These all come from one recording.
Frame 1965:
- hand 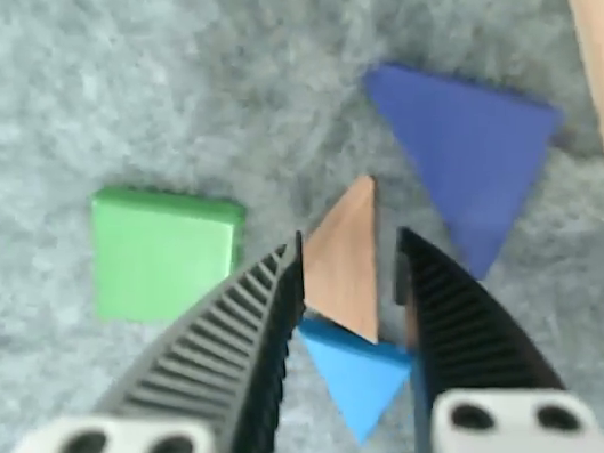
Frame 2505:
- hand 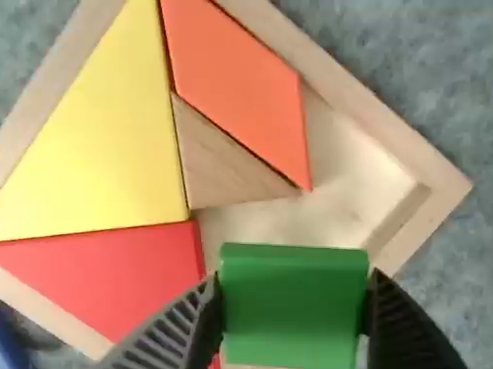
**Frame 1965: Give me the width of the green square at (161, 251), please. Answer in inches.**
1.3in

